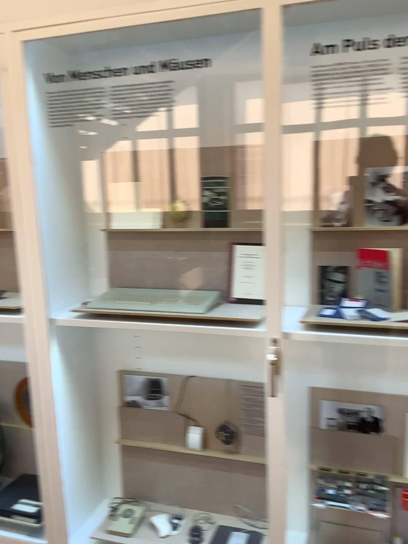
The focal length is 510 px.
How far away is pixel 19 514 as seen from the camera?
2.19 m

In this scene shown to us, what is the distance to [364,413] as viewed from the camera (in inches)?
77.3

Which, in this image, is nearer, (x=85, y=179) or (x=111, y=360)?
(x=85, y=179)

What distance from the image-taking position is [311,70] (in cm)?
183

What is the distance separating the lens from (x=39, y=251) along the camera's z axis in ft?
6.18

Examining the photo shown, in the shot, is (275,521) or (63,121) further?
(63,121)

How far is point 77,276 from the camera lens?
2.22m

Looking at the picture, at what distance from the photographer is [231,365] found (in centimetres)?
206

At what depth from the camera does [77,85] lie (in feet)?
6.85

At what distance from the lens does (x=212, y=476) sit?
7.16 ft

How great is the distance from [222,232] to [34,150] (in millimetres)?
762

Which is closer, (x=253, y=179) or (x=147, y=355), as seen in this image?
(x=253, y=179)

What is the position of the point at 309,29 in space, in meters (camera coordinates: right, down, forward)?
(0.36, -0.83, 1.76)

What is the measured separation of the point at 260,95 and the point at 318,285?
0.72 metres

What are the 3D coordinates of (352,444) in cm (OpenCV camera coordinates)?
(58, 67, 199)

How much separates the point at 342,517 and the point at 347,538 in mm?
105

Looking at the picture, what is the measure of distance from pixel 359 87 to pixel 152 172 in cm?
85

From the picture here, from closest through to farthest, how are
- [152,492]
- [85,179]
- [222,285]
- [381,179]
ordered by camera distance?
[381,179], [222,285], [85,179], [152,492]

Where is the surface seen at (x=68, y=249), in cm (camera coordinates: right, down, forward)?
(-57, -9, 215)

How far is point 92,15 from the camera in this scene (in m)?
1.63

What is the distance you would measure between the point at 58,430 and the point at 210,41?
5.37ft

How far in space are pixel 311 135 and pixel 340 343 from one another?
2.46ft

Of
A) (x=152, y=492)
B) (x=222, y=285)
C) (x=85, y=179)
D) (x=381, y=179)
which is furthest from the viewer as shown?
(x=152, y=492)
